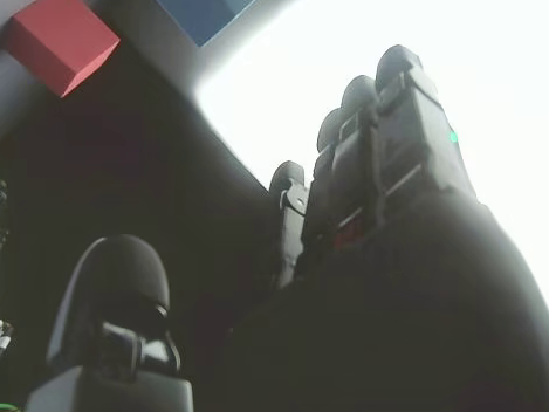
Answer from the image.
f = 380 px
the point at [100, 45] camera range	38.8 centimeters.
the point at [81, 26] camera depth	37.9 centimeters.
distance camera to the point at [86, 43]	38.0 centimeters.
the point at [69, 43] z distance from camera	37.0 centimeters.
